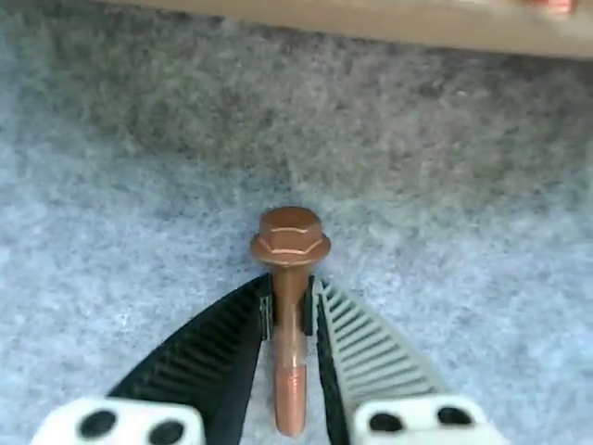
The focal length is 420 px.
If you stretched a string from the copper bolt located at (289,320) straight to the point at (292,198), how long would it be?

1.4 inches

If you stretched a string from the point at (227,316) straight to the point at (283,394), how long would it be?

1.8 inches

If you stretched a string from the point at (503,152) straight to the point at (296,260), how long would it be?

2.6 inches

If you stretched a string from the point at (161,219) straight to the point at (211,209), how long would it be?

0.6 inches

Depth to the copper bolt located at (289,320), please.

4.8 inches

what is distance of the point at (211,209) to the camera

5.0 inches

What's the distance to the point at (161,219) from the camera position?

5.1 inches

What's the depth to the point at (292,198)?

5.0 inches

